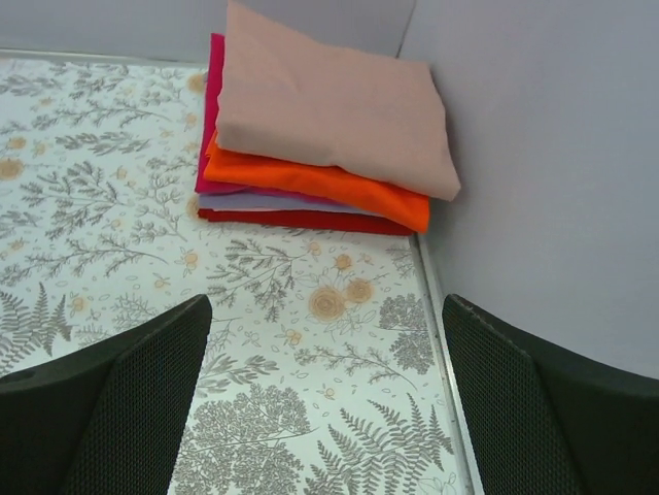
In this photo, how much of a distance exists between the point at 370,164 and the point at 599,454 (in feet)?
1.138

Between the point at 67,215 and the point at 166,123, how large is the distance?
16.6 centimetres

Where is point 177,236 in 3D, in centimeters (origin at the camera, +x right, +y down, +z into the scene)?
(-17.0, -1.7, 45.1)

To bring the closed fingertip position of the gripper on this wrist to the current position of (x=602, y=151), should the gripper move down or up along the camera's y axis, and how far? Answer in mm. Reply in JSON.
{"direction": "up", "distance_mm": 89}

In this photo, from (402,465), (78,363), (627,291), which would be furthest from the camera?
(402,465)

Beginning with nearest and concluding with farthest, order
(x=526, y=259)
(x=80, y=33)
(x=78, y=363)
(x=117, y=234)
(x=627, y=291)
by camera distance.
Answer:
(x=78, y=363) < (x=627, y=291) < (x=526, y=259) < (x=117, y=234) < (x=80, y=33)

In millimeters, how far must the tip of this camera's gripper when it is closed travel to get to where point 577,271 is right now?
241

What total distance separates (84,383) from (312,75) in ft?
1.369

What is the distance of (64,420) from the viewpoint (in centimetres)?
6.8

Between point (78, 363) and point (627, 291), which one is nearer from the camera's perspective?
point (78, 363)

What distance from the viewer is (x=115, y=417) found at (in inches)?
3.28

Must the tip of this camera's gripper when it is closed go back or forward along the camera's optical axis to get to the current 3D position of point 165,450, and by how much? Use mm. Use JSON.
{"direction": "back", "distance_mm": 41}

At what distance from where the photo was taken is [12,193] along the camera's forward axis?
0.440 meters

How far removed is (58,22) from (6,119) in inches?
6.15

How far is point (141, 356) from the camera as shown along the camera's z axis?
0.094m

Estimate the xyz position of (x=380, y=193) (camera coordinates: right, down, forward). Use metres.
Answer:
(0.050, -0.058, 0.399)

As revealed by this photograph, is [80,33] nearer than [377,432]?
No

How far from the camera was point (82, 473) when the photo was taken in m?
0.073

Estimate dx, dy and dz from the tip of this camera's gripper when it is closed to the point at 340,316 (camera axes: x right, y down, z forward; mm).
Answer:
(13, 51, 293)

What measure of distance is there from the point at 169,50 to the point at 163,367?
0.601 metres

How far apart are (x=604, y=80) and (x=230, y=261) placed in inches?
14.52

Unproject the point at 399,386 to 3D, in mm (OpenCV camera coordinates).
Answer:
(72, 139, 420)

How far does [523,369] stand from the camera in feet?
0.285

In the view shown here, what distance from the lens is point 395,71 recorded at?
488mm

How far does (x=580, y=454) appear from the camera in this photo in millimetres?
67

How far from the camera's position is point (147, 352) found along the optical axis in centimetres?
9.8
